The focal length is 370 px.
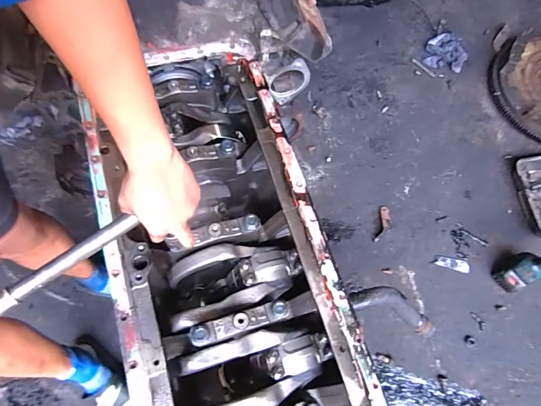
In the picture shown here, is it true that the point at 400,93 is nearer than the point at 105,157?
No

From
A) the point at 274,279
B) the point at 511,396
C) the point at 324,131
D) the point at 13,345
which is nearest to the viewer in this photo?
the point at 274,279

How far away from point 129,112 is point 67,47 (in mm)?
75

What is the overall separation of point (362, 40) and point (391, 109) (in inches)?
14.02

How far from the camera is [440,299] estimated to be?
1.134 metres

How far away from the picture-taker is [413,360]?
1060mm

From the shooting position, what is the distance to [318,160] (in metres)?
1.308

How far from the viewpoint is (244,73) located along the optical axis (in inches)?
30.96

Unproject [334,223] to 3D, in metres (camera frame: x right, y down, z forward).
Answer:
(0.214, 0.069, 1.215)

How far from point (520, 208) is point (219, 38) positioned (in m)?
1.115

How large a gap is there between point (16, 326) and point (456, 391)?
3.713 ft

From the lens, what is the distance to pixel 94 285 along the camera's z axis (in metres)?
1.036

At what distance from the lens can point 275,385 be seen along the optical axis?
571 millimetres

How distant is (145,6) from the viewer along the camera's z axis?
2.243ft

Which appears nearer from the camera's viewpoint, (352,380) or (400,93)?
(352,380)

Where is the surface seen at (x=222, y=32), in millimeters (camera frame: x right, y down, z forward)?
(-101, -361, 796)

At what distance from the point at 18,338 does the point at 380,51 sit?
1.533 meters

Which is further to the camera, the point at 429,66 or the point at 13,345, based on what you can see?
the point at 429,66

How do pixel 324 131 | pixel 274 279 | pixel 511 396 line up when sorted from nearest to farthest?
pixel 274 279
pixel 511 396
pixel 324 131

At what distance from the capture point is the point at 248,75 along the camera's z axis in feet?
2.568

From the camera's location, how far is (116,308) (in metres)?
0.572

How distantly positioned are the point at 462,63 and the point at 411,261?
840mm

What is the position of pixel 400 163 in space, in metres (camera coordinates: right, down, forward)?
(0.465, -0.140, 1.310)
